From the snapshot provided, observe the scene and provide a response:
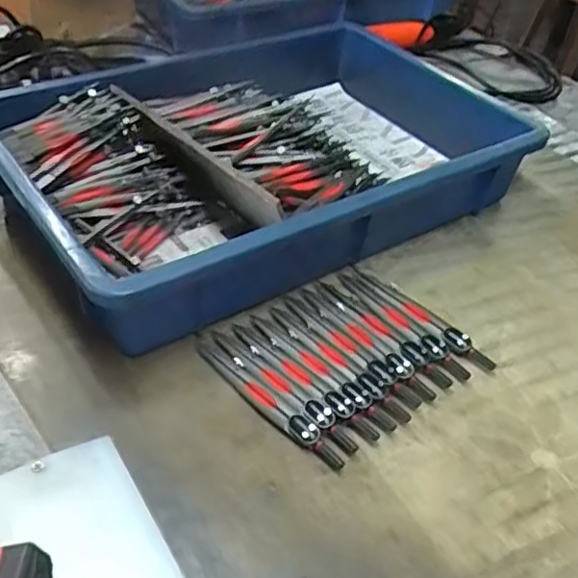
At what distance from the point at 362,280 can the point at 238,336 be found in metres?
0.12

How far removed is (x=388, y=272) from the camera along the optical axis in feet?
1.76

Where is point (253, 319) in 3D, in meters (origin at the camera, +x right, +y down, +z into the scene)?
(-0.026, 0.023, 0.478)

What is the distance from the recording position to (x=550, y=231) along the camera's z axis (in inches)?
23.59

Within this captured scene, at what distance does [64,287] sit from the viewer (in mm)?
475

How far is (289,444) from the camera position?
0.40 meters

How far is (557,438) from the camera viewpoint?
0.43 meters

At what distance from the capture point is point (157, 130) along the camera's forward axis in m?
0.56

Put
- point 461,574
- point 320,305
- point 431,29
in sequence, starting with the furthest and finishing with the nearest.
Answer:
point 431,29, point 320,305, point 461,574

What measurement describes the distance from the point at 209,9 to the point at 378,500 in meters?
0.63

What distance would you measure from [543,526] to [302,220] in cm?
23.9

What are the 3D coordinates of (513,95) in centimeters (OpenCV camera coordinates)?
(26.8, -23.1, 78.8)

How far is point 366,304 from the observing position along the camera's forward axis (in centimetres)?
49.5

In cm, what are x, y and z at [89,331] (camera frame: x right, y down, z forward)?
(-14.0, 3.0, 45.7)

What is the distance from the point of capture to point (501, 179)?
1.923ft

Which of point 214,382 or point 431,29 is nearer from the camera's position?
point 214,382

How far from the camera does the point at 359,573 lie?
0.34 metres

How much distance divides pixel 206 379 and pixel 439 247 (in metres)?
0.25

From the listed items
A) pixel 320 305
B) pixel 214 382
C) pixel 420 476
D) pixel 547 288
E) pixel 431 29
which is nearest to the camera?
pixel 420 476

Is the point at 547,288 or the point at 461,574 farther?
the point at 547,288

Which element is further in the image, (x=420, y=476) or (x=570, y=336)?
(x=570, y=336)

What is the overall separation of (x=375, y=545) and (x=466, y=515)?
0.06m

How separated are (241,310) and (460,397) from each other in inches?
6.52
